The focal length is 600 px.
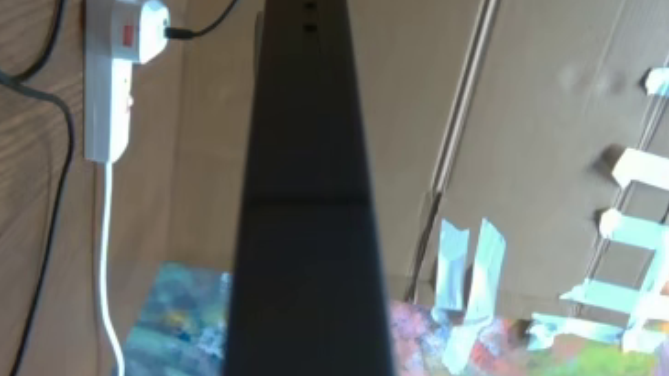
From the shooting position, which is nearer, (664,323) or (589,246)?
(589,246)

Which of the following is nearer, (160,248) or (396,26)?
(396,26)

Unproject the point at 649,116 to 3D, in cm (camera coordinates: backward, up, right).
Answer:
(-97.2, 11.6, 51.0)

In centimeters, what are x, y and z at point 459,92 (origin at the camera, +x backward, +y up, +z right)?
(-94.7, 15.1, 19.6)

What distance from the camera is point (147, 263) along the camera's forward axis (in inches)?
34.84

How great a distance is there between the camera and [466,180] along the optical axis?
1.012 m

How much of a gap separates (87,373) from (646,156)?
90.5 cm

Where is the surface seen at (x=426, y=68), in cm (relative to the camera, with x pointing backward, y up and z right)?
(-92.9, 18.5, 14.2)

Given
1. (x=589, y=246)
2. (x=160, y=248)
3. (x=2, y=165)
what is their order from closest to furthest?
(x=2, y=165)
(x=160, y=248)
(x=589, y=246)

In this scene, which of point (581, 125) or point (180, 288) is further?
point (180, 288)

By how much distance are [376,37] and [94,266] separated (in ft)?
1.736

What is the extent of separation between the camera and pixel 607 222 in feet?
3.464

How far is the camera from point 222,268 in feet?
3.501

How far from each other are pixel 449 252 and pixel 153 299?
1.790 feet

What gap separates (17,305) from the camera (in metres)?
0.438

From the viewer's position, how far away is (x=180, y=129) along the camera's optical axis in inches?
37.47

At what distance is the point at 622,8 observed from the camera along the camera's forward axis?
0.898 m

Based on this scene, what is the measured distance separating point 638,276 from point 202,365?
83.7 centimetres

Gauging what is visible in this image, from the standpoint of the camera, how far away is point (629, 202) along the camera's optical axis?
1.040 metres

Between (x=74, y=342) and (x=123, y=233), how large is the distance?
162 mm

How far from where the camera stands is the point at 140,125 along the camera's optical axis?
2.316 ft

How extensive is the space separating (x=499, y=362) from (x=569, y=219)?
13.14 inches

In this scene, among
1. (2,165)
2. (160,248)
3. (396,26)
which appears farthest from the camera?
(160,248)
